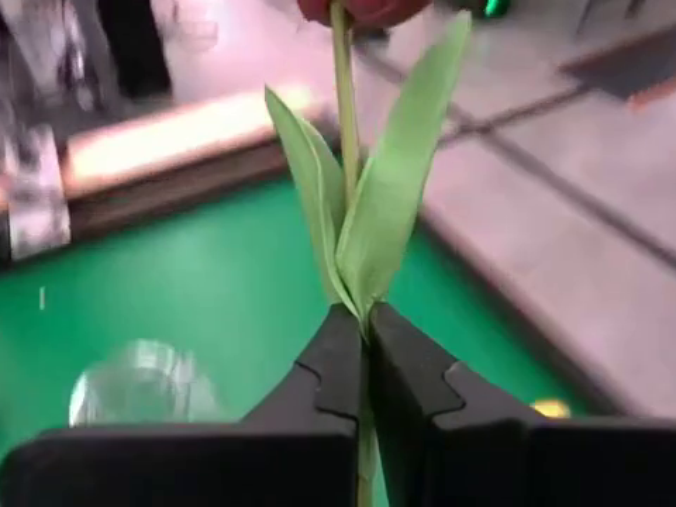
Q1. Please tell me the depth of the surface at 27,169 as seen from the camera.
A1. 43.6 centimeters

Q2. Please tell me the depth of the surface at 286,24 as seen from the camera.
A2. 302.6 centimeters

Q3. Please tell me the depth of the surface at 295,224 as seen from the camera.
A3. 44.3 centimeters

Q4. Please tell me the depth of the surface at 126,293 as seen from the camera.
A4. 38.2 centimeters

